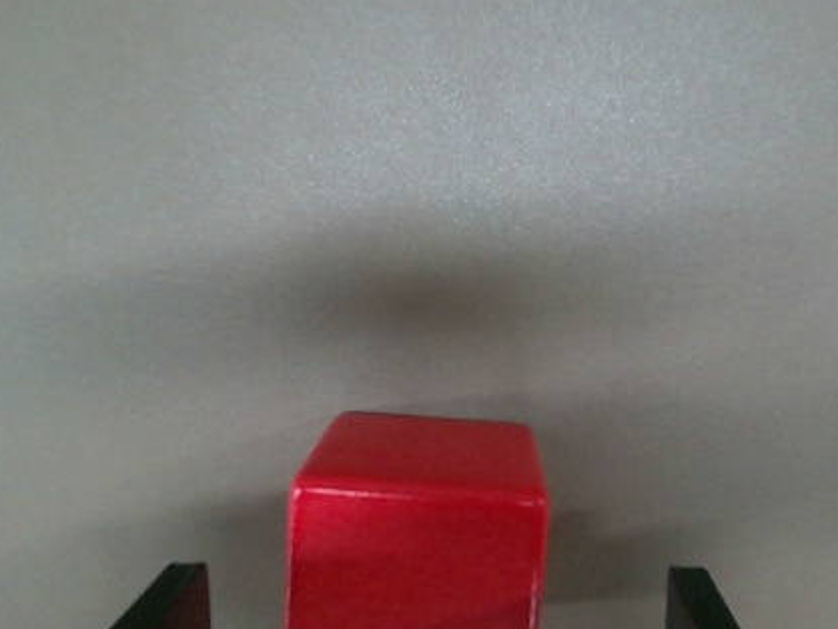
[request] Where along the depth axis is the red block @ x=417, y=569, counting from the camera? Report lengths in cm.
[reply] 15.0 cm
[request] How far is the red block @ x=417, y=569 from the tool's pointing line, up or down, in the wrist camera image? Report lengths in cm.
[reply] up by 0.9 cm
